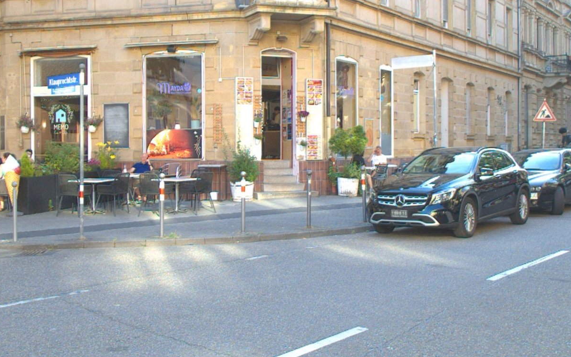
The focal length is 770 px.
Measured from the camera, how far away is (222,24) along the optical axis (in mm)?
20178

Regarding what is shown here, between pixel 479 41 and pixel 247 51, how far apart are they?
50.8 feet

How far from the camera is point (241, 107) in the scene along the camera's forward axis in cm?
2018

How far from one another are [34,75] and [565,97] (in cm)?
3535

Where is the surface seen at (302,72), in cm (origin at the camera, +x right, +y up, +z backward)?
(45, 276, -2088)

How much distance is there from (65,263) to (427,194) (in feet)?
19.9

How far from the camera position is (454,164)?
16376 mm

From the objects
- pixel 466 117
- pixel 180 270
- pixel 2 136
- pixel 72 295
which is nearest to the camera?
pixel 72 295

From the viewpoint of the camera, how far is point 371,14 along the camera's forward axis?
937 inches

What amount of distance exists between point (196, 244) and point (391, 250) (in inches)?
133

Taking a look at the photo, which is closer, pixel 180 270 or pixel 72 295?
pixel 72 295

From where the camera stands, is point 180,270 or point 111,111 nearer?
point 180,270

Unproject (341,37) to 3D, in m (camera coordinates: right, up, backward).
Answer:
(1.61, 3.88, -22.08)

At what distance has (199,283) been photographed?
8.95m

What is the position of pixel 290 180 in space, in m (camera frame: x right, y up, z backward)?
(0.13, -0.06, -20.80)

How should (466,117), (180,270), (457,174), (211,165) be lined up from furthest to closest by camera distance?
(466,117) → (211,165) → (457,174) → (180,270)

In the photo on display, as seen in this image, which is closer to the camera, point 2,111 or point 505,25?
point 2,111

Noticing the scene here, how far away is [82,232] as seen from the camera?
1409 cm

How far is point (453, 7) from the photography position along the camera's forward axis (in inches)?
1188

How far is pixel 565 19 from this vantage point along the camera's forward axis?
154 feet

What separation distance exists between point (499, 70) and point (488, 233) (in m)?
22.9

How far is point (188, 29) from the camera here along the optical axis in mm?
20396

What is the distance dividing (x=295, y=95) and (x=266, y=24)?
232 cm
